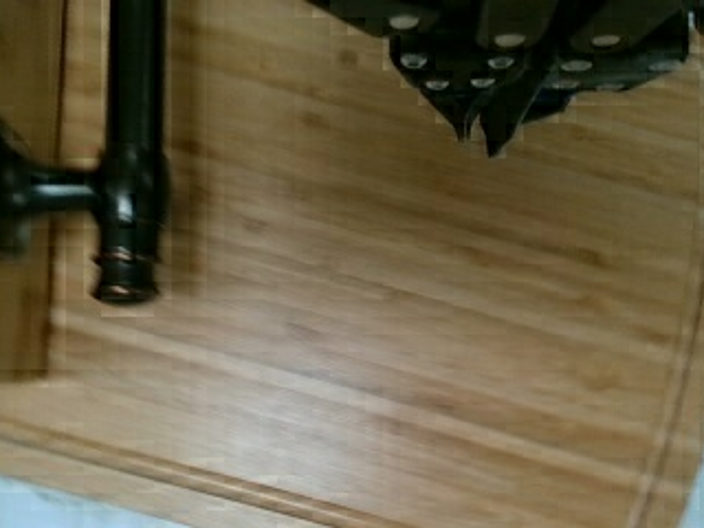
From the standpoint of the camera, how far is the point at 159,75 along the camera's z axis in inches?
10.28

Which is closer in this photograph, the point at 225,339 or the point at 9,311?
the point at 9,311

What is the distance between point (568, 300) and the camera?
32.9 cm

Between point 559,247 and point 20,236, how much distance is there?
0.783ft

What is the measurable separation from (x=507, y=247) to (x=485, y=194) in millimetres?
28

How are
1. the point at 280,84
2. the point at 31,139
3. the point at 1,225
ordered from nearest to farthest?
the point at 1,225
the point at 31,139
the point at 280,84

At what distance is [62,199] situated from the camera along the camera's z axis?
0.25m

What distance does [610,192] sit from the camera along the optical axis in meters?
0.34

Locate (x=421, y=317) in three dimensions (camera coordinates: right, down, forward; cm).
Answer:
(3.3, 2.6, 32.4)

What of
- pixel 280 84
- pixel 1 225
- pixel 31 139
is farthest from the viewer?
pixel 280 84

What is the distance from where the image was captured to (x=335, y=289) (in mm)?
323

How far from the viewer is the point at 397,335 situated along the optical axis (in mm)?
322

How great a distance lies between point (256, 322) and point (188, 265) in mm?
42

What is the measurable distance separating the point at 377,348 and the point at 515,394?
6.9cm

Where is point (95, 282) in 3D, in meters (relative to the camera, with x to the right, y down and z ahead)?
(-0.094, 0.007, 0.248)

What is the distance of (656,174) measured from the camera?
33.9 centimetres

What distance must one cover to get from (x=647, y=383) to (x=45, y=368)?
0.28 m

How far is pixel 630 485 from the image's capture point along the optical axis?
320mm

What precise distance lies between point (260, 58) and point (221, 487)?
206mm

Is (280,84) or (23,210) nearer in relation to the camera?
(23,210)

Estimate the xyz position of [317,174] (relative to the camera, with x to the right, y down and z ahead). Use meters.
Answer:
(-0.017, -0.043, 0.330)

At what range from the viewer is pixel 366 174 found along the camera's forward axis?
33.1cm

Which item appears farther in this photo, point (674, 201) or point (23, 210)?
point (674, 201)
